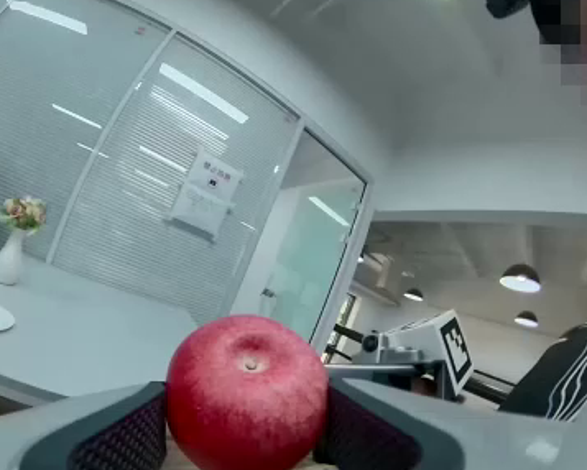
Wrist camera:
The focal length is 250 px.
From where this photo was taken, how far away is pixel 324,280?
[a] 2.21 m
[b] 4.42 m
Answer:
[a] 2.21 m
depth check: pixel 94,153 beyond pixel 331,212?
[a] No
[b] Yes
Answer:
[a] No
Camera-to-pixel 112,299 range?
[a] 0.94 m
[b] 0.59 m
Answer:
[a] 0.94 m
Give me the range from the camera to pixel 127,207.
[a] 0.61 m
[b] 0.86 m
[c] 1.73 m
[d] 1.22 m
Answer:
[d] 1.22 m
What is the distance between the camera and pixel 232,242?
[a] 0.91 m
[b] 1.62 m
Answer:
[b] 1.62 m
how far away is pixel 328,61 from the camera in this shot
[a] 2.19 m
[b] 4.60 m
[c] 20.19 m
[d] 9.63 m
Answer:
[a] 2.19 m
